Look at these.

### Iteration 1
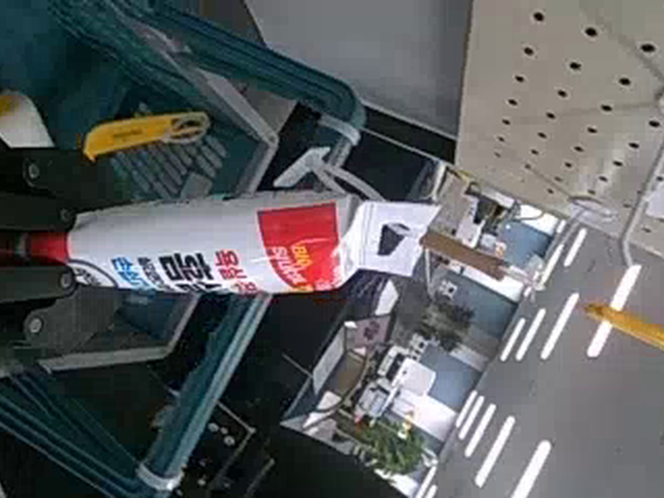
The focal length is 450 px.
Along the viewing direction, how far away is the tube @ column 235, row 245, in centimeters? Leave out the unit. 9.9
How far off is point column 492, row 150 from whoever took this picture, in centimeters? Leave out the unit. 42.0
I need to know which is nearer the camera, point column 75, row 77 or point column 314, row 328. point column 75, row 77
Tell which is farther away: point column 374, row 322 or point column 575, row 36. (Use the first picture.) point column 374, row 322

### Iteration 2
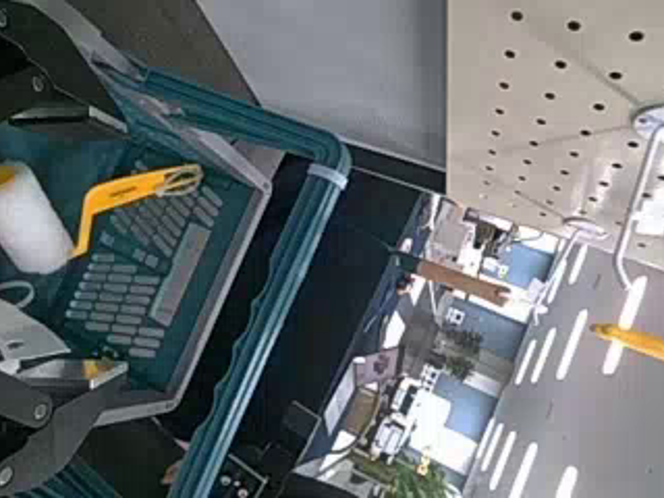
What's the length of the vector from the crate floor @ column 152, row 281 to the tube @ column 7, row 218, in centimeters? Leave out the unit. 12.4
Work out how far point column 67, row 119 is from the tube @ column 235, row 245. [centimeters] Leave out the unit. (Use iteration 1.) 33.8
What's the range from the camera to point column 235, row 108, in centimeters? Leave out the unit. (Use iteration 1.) 29.2
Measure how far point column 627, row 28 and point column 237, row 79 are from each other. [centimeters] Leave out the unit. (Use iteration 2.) 40.5
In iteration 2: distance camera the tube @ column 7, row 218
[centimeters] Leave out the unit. 29.2
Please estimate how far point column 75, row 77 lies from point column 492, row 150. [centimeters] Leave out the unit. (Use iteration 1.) 35.8
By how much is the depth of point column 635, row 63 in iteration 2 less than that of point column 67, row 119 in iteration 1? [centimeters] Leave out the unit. 12.1
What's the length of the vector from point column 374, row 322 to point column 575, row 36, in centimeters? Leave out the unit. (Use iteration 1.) 155.9
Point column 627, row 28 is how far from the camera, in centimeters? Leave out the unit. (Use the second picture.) 22.0
